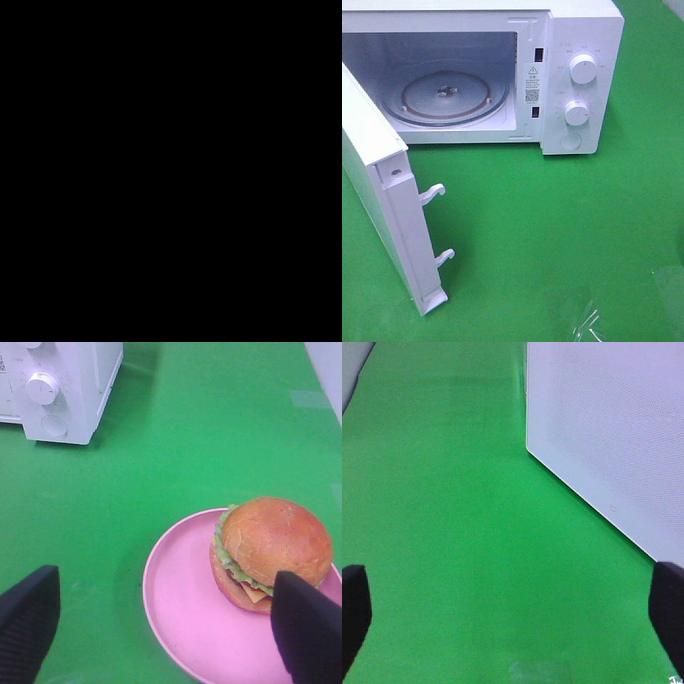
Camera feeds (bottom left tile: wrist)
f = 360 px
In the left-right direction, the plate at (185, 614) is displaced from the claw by 1.9 centimeters right.
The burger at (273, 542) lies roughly 21.2 centimeters from the fingertips.
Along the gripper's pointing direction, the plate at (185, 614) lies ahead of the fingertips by 20.0 centimeters.
